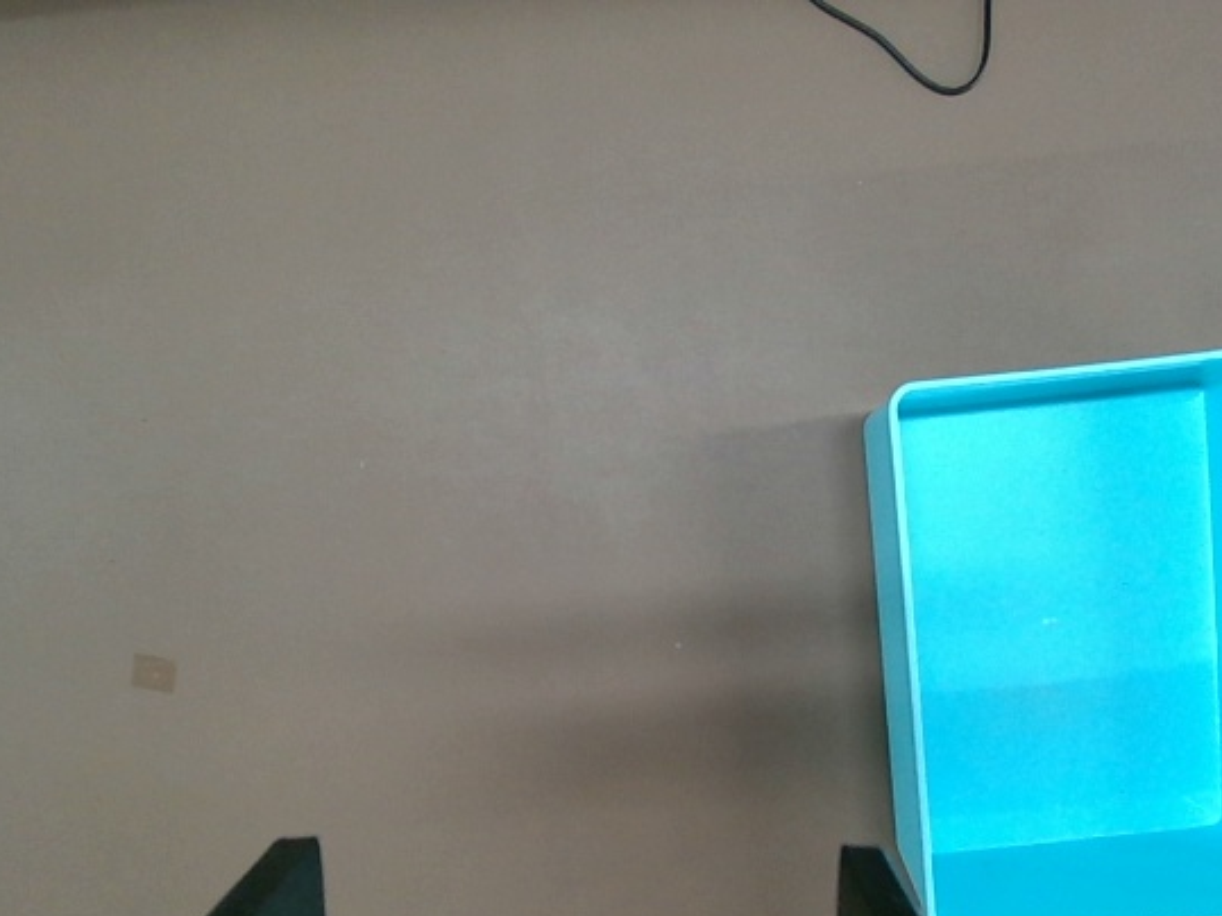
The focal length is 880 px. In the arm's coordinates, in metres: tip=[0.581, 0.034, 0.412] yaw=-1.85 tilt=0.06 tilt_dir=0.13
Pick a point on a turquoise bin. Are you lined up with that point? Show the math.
Turquoise bin: pixel (892, 658)
Where the gripper would land: (641, 602)
Offset right in the picture ≈ 0.155 m
Offset up in the picture ≈ -0.032 m
Picture right, in the arm's axes = (cos(yaw), sin(yaw)) = (cos(-1.85), sin(-1.85)) = (-0.276, -0.961)
Picture up, in the arm's axes = (-sin(yaw), cos(yaw)) = (0.961, -0.276)
Move = offset right × picture right + offset up × picture up = 0.155 × (-0.276, -0.961) + (-0.032) × (0.961, -0.276) = (-0.074, -0.140) m
Target = tip + move = (0.581, 0.034) + (-0.074, -0.140) = (0.507, -0.106) m
Distance to move = √((-0.074)² + (-0.140)²) = 0.158 m
Lined up (within 0.02 m)? 0.158 ≥ 0.02, so no
